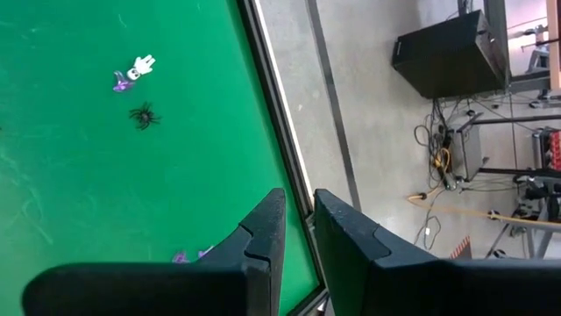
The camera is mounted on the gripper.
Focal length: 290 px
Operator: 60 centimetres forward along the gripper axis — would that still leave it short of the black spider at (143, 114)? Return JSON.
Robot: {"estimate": false}
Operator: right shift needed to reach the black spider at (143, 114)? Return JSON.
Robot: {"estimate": false}
